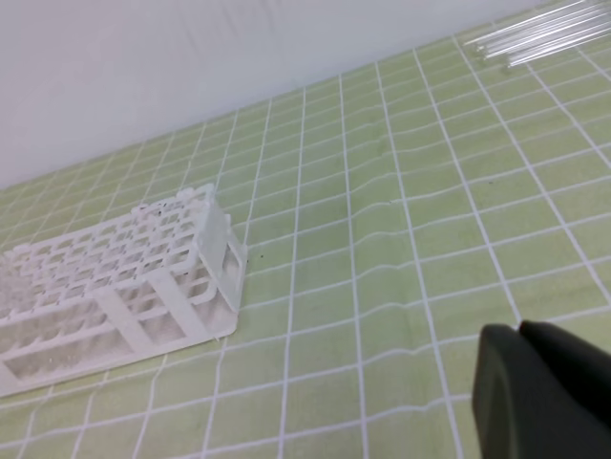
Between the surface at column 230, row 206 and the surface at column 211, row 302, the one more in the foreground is the surface at column 211, row 302.
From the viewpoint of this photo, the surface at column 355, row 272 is 41.2 cm away.
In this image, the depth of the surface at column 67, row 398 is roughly 41.5 cm.
